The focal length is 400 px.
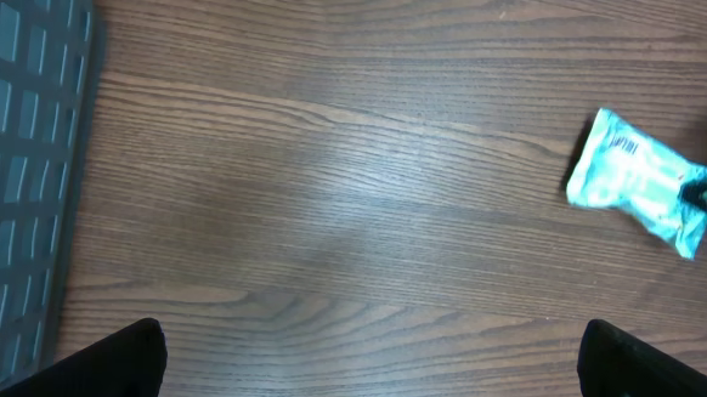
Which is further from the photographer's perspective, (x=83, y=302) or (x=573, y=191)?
(x=573, y=191)

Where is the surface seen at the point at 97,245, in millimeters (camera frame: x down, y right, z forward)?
(38, -204, 319)

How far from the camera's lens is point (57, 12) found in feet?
0.823

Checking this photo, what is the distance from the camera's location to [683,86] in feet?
1.186

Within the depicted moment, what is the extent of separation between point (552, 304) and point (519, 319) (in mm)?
34

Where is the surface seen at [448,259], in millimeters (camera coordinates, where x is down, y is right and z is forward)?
(53, 84, 343)

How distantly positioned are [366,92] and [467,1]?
122 mm

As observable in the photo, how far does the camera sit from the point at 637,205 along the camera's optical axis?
339mm

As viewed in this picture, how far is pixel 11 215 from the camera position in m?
0.237

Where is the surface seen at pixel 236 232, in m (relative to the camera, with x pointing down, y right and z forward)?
(0.028, -0.096, 0.328)

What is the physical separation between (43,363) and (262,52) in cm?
29.7

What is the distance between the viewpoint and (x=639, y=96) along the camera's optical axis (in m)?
0.358

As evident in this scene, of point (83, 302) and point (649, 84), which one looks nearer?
point (83, 302)

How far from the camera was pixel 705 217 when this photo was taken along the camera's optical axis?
1.093 ft

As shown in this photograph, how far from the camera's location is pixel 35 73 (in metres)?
0.239

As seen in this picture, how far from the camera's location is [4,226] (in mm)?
232

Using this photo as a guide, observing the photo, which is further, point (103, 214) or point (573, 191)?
point (573, 191)

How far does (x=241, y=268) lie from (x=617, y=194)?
335 millimetres

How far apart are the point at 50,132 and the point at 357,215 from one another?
0.224 meters

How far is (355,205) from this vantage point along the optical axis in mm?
336

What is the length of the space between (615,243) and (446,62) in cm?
22.9
